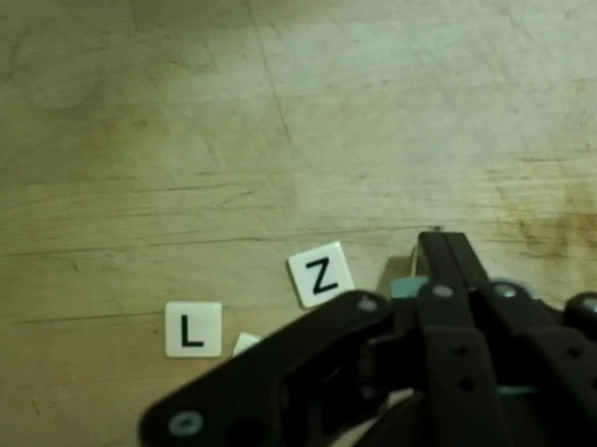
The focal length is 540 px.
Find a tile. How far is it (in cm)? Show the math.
Pixel: (192, 317)
Opposite edges: (165, 329), (221, 329)
Apparent span = 221 - 165 = 56 px
Physical span ≈ 1.9 cm
Distance = focal length · physical span / apparent span = 540 · 1.9 / 56 = 18.3 cm
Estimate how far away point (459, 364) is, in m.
0.09
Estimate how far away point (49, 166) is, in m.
0.18
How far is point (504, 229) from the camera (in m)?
0.19
